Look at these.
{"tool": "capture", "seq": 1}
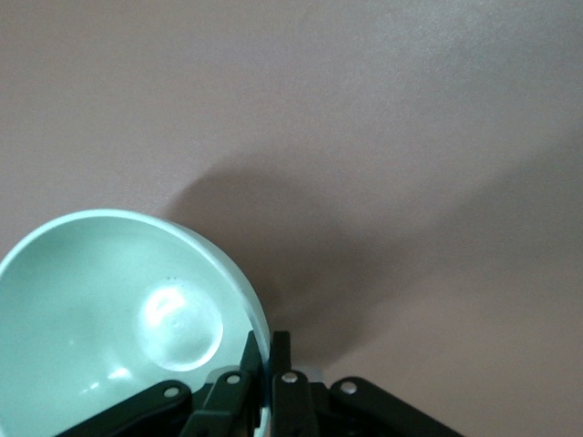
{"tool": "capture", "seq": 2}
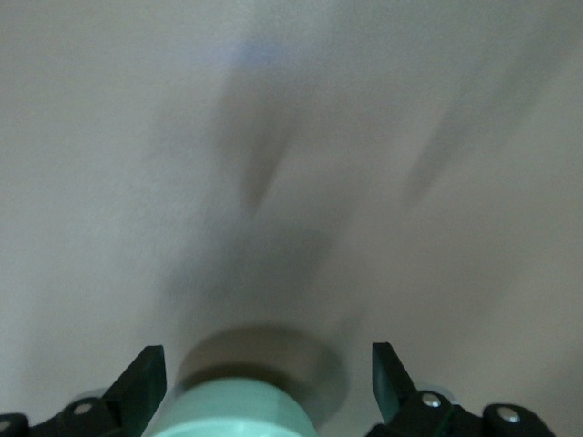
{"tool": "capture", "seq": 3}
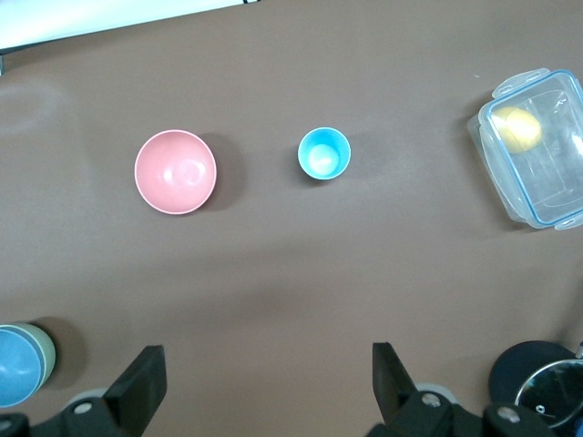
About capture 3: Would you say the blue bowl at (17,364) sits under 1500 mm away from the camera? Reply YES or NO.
YES
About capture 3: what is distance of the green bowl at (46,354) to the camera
About 601 mm
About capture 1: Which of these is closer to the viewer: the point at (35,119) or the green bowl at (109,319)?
The green bowl at (109,319)
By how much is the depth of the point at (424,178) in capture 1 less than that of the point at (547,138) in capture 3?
346 mm
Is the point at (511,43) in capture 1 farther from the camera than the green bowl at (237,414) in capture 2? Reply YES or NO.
NO
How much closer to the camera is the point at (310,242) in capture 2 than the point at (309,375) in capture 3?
398 mm
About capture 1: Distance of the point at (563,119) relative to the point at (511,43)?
About 45 mm
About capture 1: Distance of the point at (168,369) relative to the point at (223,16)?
About 188 mm
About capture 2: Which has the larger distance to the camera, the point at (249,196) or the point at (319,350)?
The point at (319,350)
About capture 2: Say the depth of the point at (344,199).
About 205 mm
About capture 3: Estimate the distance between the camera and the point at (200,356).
About 628 mm
